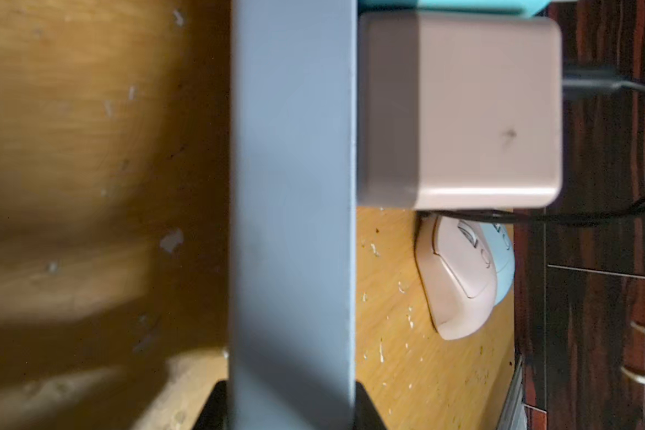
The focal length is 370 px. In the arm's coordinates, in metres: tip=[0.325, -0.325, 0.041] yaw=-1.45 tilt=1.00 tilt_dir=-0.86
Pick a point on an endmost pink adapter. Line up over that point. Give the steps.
Endmost pink adapter: pixel (461, 77)
Spot straight below the gripper: (212, 368)
Error right in the image ≈ 0.015 m
Error up in the image ≈ 0.074 m
Image right, in the arm's axes = (cos(yaw), sin(yaw)) = (cos(-1.45), sin(-1.45)) = (0.121, -0.993)
Image up, in the arm's axes = (-sin(yaw), cos(yaw)) = (0.993, 0.121)
Move = error right * image right + error up * image up = 0.015 * (0.121, -0.993) + 0.074 * (0.993, 0.121) = (0.075, -0.006) m
Target = tip + move = (0.325, -0.325) + (0.075, -0.006) = (0.400, -0.331) m
Length of the move = sqrt(0.075^2 + (-0.006)^2) = 0.075 m
Lined up to begin with (within 0.02 m)? 0.075 >= 0.02, so no
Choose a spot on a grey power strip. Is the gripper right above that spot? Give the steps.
Grey power strip: pixel (292, 333)
Spot straight below the gripper: (212, 368)
Error right in the image ≈ -0.012 m (measured in the arm's xy plane; from this camera angle, the point appears right of the landing spot)
Error up in the image ≈ 0.021 m
Image right, in the arm's axes = (cos(yaw), sin(yaw)) = (cos(-1.45), sin(-1.45)) = (0.121, -0.993)
Image up, in the arm's axes = (-sin(yaw), cos(yaw)) = (0.993, 0.121)
Move = error right * image right + error up * image up = -0.012 * (0.121, -0.993) + 0.021 * (0.993, 0.121) = (0.019, 0.014) m
Target = tip + move = (0.325, -0.325) + (0.019, 0.014) = (0.344, -0.311) m
Length of the move = sqrt(0.019^2 + 0.014^2) = 0.024 m
Lined up (within 0.02 m)? 0.024 >= 0.02, so no
